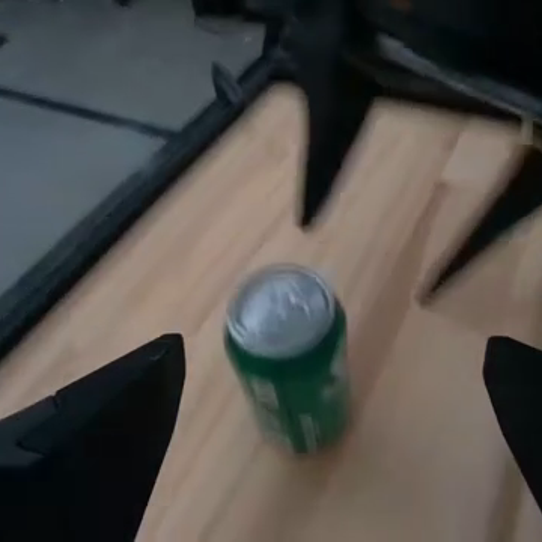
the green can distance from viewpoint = 9.5 inches
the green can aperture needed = 2.3 inches
